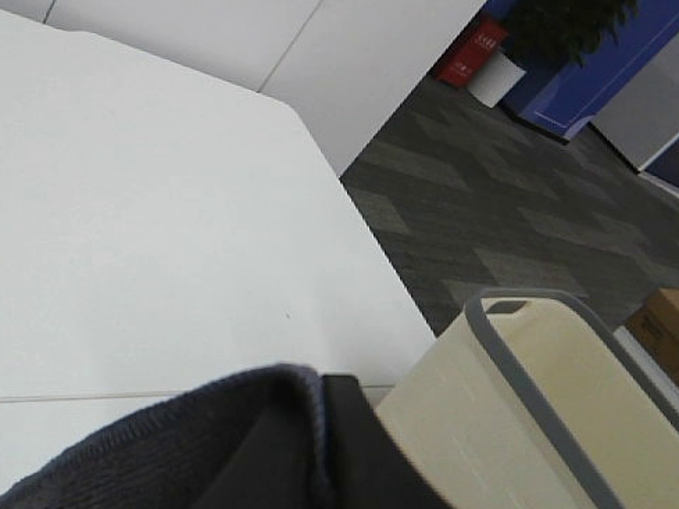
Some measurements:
Compute the depth of the surface at (521, 147) in camera coordinates. Answer in cm. Tell me briefly.
That's 505 cm.

I need the actual distance from the surface at (406, 397) to the surface at (152, 291), not the on-screen one. Answer in cm. Tell me briefly.
roughly 27 cm

Find the distance between the surface at (521, 147) and the surface at (174, 46). Answer in cm. Tell me briefly.
About 429 cm.

Let me know whether the surface at (522, 201) is farther from the camera than 300 cm. Write 1 for yes and 0 for no.
1

Measure the straight-line distance from the surface at (86, 303) to the surface at (522, 201). Answer in cm. Tell me briefly.
Close to 378 cm.

What's the camera's distance to the surface at (174, 46) (cm)? Tell me briefly.
Estimated at 110 cm.

From the camera's point of view, is the surface at (86, 303) more than 100 cm away? Write 1 for yes and 0 for no.
0

